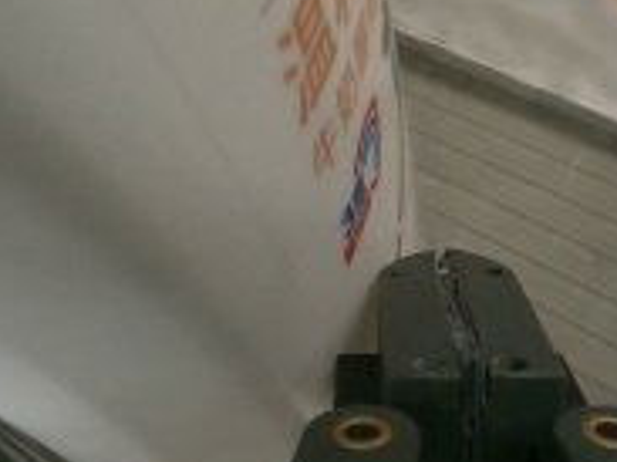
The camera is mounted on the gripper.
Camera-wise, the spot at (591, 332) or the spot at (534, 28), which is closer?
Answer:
The spot at (591, 332).
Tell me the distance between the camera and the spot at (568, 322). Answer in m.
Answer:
0.168 metres.
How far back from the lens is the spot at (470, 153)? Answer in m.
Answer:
0.198 metres.
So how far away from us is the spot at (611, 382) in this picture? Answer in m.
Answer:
0.158 metres.
